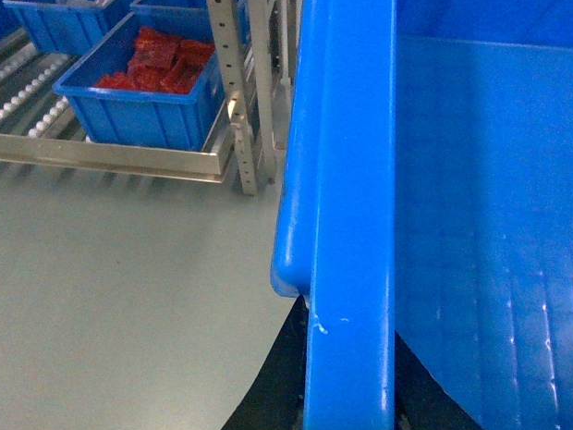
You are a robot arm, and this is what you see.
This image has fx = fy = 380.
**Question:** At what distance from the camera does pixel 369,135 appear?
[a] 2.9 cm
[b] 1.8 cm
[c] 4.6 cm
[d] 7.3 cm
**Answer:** d

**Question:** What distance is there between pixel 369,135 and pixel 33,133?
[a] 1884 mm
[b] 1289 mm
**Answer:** b

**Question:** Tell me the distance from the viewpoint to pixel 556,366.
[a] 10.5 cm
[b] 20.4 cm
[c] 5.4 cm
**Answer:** b

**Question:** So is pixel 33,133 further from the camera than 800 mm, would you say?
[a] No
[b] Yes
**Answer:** b

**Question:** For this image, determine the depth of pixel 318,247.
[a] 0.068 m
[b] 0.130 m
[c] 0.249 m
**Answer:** a

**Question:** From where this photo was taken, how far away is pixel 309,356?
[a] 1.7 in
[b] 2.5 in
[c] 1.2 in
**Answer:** b

